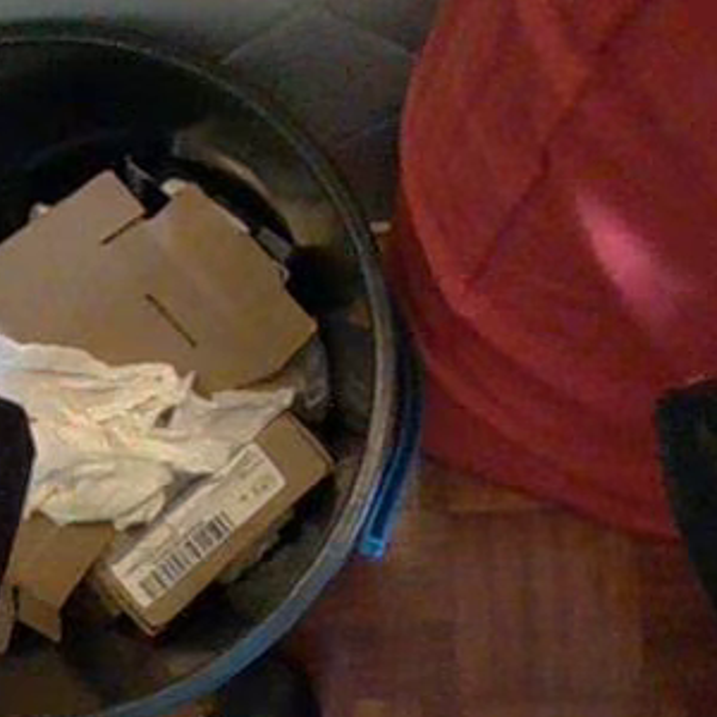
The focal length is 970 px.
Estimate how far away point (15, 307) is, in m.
0.48
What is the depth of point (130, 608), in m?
0.45
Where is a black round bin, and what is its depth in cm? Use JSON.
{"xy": [32, 371], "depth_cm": 48.8}
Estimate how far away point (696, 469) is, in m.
0.09
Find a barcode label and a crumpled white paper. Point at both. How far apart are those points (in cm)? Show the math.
Barcode label: pixel (199, 536), depth ≈ 46.4 cm
Crumpled white paper: pixel (118, 426), depth ≈ 48.8 cm
Difference across the image ≈ 6.8 cm
Depth difference = 48.8 − 46.4 = 2.4 cm
Total distance = √(difference across the image² + depth difference²) = √(6.8² + 2.4²) = 7.2 cm
